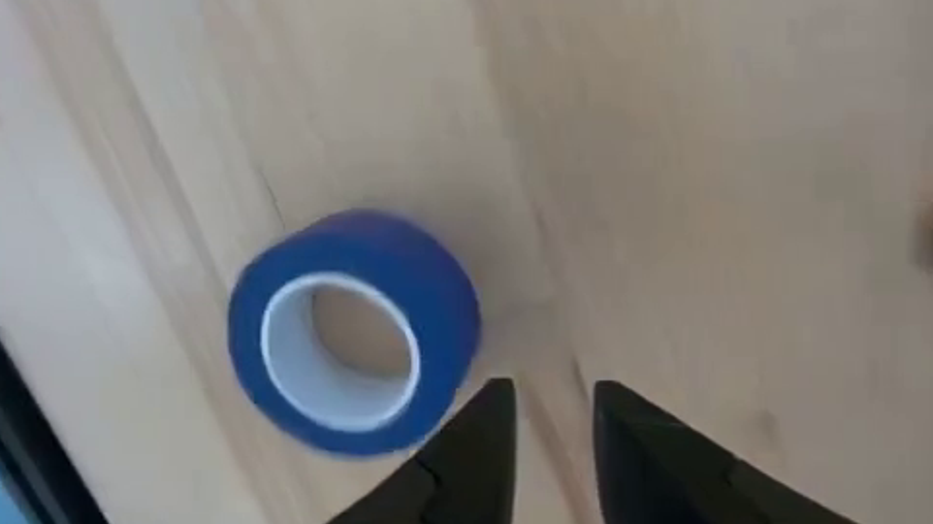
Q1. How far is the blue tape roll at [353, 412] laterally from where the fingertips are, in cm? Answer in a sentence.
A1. Taken left-right from the claw, the blue tape roll at [353, 412] is located 4.9cm to the left.

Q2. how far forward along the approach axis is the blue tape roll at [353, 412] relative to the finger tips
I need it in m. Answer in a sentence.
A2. The approach depth from the fingertips to the blue tape roll at [353, 412] is about 0.049m.

